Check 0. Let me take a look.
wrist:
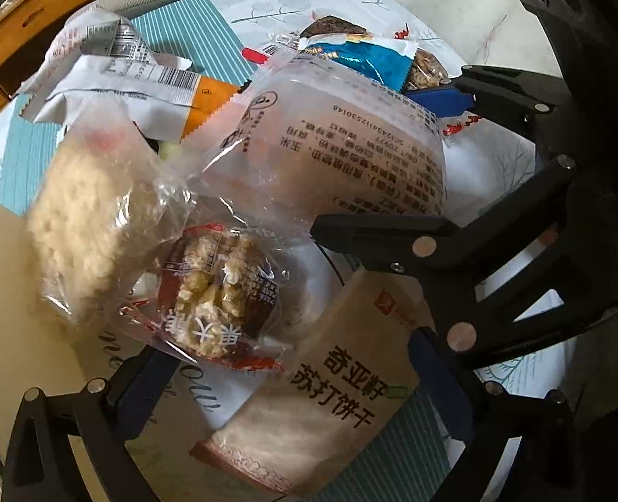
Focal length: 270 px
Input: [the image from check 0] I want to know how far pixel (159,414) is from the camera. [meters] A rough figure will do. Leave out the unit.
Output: 0.11
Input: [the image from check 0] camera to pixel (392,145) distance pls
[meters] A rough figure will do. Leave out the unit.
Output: 0.11
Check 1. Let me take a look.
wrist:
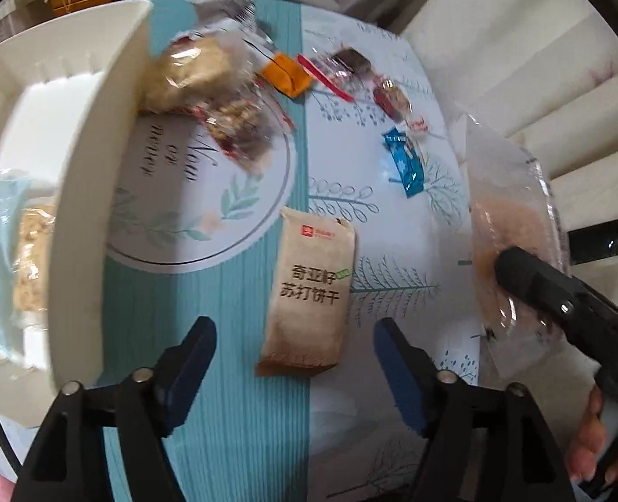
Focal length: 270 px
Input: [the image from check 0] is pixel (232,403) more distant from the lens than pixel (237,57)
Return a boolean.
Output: False
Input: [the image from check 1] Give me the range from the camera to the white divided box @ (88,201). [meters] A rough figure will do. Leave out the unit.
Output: 0.12
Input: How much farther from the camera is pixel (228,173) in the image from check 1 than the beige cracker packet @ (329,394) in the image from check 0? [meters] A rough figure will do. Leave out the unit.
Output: 0.10
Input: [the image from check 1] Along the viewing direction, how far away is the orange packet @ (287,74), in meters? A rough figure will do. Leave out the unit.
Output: 0.22
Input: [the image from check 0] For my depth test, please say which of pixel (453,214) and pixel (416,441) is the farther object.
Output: pixel (453,214)
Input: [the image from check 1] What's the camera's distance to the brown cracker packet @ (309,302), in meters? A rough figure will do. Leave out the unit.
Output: 0.20
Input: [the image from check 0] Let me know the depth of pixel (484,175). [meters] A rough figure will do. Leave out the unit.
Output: 0.18
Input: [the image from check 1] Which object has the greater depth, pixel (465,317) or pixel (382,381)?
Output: pixel (465,317)
